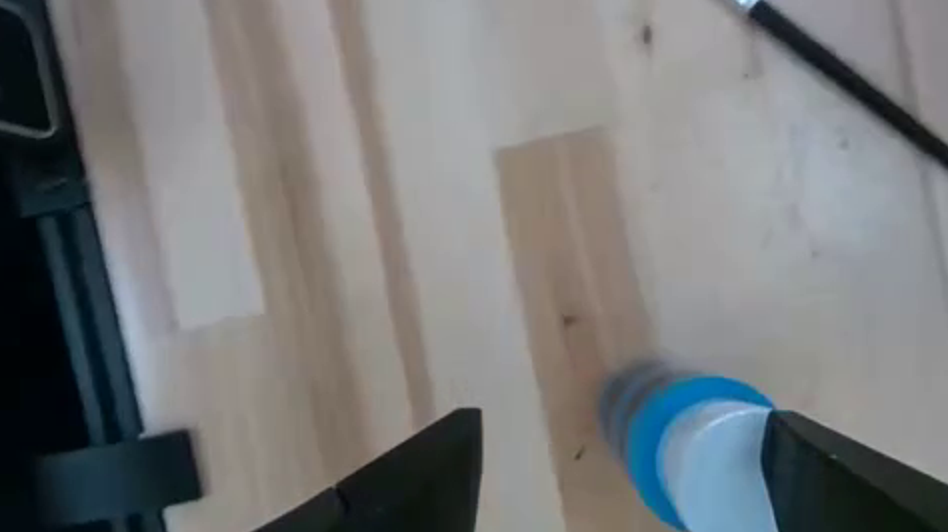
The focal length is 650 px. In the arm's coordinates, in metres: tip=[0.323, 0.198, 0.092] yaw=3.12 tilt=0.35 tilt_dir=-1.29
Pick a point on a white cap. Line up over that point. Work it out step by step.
White cap: pixel (713, 441)
Spot straight below the gripper: (630, 372)
Error right in the picture ≈ 0.016 m
Error up in the picture ≈ -0.003 m
Picture right, in the arm's axes = (cos(yaw), sin(yaw)) = (cos(3.12), sin(3.12)) = (-1.000, 0.022)
Picture up, in the arm's axes = (-sin(yaw), cos(yaw)) = (-0.022, -1.000)
Move = error right × picture right + error up × picture up = 0.016 × (-1.000, 0.022) + (-0.003) × (-0.022, -1.000) = (-0.016, 0.003) m
Target = tip + move = (0.323, 0.198) + (-0.016, 0.003) = (0.307, 0.201) m
Distance to move = √((-0.016)² + 0.003²) = 0.016 m
Already lined up (within 0.02 m)? 0.016 < 0.02, so yes
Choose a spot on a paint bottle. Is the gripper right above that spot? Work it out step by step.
Paint bottle: pixel (681, 419)
Spot straight below the gripper: (630, 372)
Error right in the picture ≈ 0.011 m
Error up in the picture ≈ -0.002 m
Picture right, in the arm's axes = (cos(yaw), sin(yaw)) = (cos(3.12), sin(3.12)) = (-1.000, 0.022)
Picture up, in the arm's axes = (-sin(yaw), cos(yaw)) = (-0.022, -1.000)
Move = error right × picture right + error up × picture up = 0.011 × (-1.000, 0.022) + (-0.002) × (-0.022, -1.000) = (-0.011, 0.002) m
Target = tip + move = (0.323, 0.198) + (-0.011, 0.002) = (0.312, 0.200) m
Distance to move = √((-0.011)² + 0.002²) = 0.011 m
Lined up (within 0.02 m)? 0.011 < 0.02, so yes
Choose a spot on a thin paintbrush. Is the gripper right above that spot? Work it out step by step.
Thin paintbrush: pixel (761, 13)
Spot straight below the gripper: (630, 372)
Error right in the picture ≈ 0.041 m
Error up in the picture ≈ 0.112 m
Picture right, in the arm's axes = (cos(yaw), sin(yaw)) = (cos(3.12), sin(3.12)) = (-1.000, 0.022)
Picture up, in the arm's axes = (-sin(yaw), cos(yaw)) = (-0.022, -1.000)
Move = error right × picture right + error up × picture up = 0.041 × (-1.000, 0.022) + 0.112 × (-0.022, -1.000) = (-0.043, -0.111) m
Target = tip + move = (0.323, 0.198) + (-0.043, -0.111) = (0.280, 0.087) m
Distance to move = √((-0.043)² + (-0.111)²) = 0.119 m
Lined up (within 0.02 m)? 0.119 ≥ 0.02, so no
